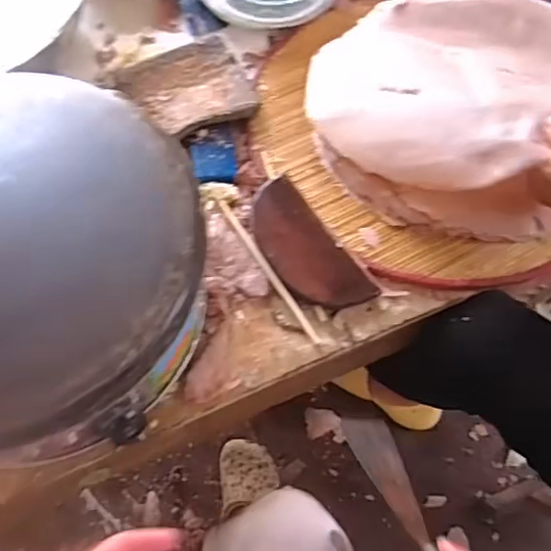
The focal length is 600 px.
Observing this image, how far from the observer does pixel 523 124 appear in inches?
25.14

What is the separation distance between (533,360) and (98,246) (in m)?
0.48

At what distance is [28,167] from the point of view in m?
0.54

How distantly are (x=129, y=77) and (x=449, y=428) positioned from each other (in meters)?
0.76

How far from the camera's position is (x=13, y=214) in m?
0.51

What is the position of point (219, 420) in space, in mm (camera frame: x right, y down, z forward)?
(-73, 183, 736)

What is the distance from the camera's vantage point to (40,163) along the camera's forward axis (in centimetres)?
53.9

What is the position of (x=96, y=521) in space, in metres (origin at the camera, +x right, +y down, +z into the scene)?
(-0.298, 0.412, 0.935)

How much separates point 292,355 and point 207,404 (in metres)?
0.10

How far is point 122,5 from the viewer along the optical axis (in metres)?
0.86

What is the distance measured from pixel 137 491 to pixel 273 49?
70.3 centimetres

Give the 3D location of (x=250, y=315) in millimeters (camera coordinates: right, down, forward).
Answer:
(-30, 45, 646)

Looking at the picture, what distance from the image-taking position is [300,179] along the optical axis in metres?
0.72

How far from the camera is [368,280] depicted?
65.1 centimetres

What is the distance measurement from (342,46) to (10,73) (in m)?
0.39

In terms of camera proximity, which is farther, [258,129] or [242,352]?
[258,129]

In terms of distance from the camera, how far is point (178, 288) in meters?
0.49

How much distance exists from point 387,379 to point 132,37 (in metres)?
0.60

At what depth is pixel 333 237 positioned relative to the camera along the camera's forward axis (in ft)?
2.21
